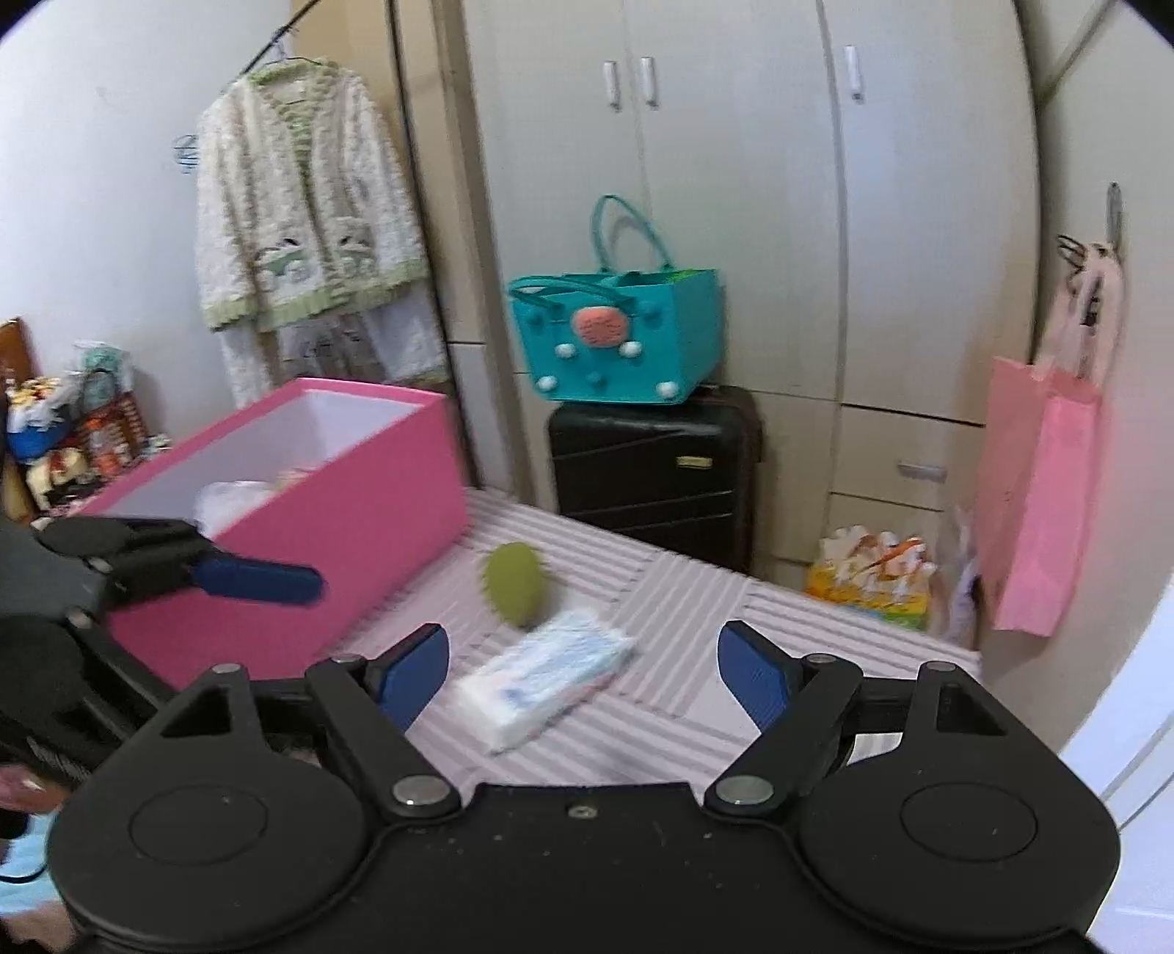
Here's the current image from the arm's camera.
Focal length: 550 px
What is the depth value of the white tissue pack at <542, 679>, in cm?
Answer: 26.2 centimeters
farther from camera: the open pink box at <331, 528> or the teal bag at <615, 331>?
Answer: the teal bag
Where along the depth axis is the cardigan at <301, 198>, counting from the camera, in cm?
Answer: 95.9 centimeters
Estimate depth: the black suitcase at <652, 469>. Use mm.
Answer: 897 millimeters
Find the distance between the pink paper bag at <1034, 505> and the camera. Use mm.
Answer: 405 millimeters
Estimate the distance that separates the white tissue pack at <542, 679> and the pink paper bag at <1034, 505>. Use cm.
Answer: 50.0 centimeters
